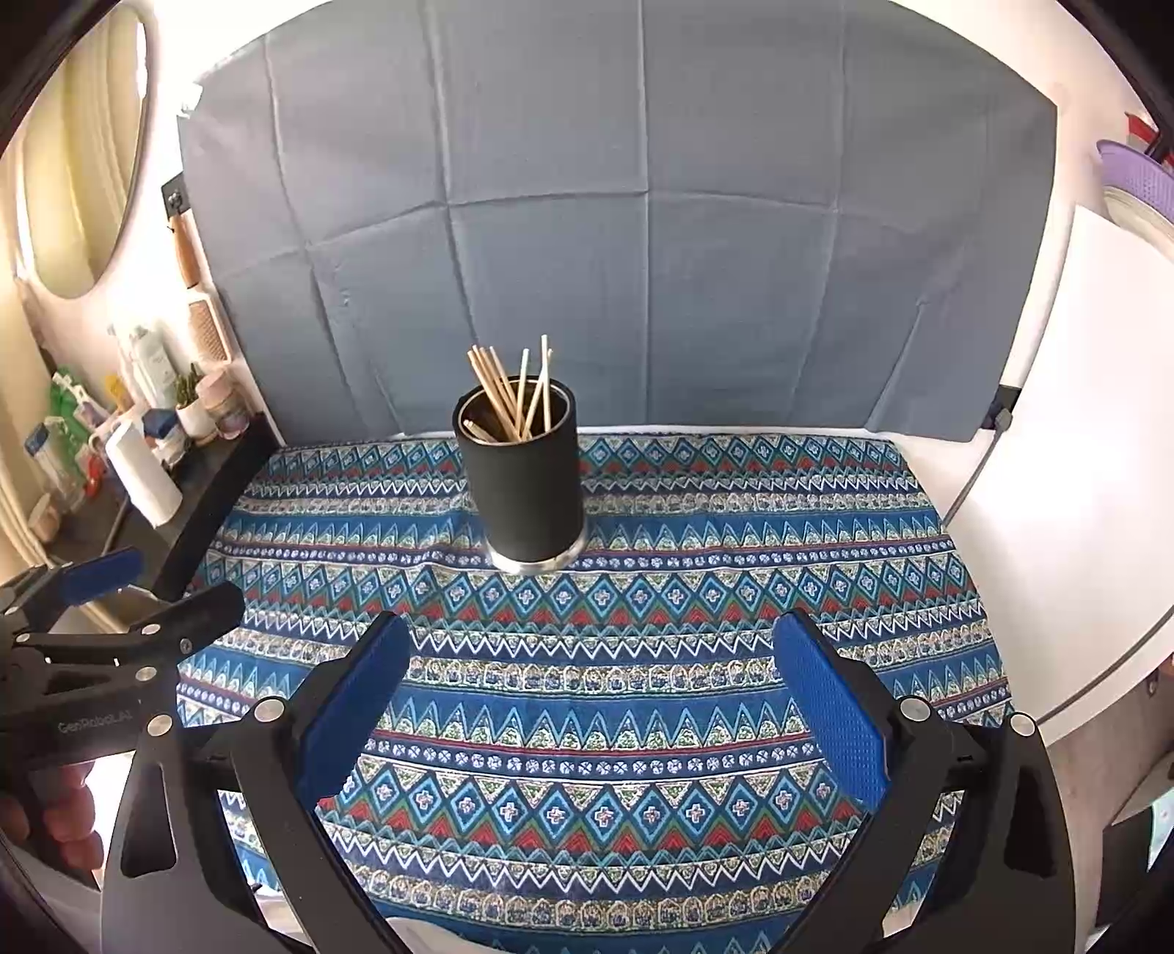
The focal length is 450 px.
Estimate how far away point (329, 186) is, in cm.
36.5
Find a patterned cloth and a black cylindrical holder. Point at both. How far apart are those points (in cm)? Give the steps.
Patterned cloth: pixel (593, 763), depth ≈ 32.2 cm
Black cylindrical holder: pixel (523, 488), depth ≈ 38.7 cm
Offset in the image plane ≈ 23.4 cm
Depth offset = 38.7 - 32.2 = 6.5 cm
Total distance = √(offset in the image plane² + depth offset²) = √(23.4² + 6.5²) = 24.3 cm
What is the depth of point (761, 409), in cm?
58.0
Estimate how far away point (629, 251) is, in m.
0.436
